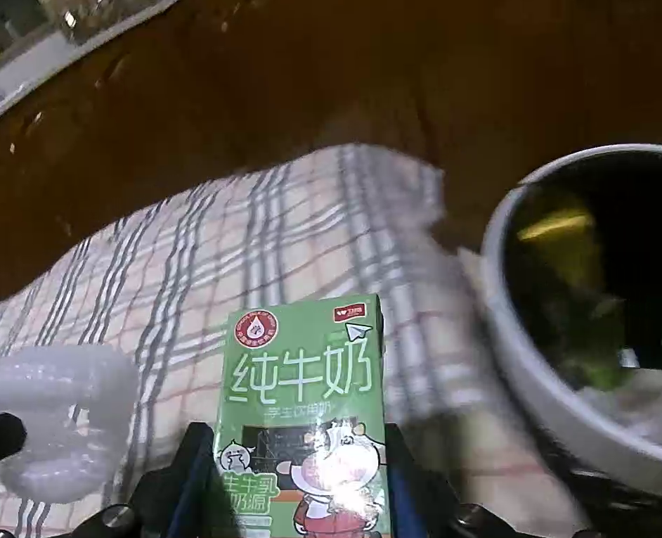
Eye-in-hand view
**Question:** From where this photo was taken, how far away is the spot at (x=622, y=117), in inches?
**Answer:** Depth: 18 inches.

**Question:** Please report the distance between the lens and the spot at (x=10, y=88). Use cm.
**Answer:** Looks like 133 centimetres.

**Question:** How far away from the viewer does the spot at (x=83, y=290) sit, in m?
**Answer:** About 0.37 metres from the camera.

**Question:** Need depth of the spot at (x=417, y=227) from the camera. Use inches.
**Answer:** The camera is 10 inches from the spot at (x=417, y=227).

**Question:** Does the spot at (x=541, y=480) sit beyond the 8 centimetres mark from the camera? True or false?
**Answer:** True

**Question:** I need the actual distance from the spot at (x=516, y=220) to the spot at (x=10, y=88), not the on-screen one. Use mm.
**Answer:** I get 1948 millimetres.

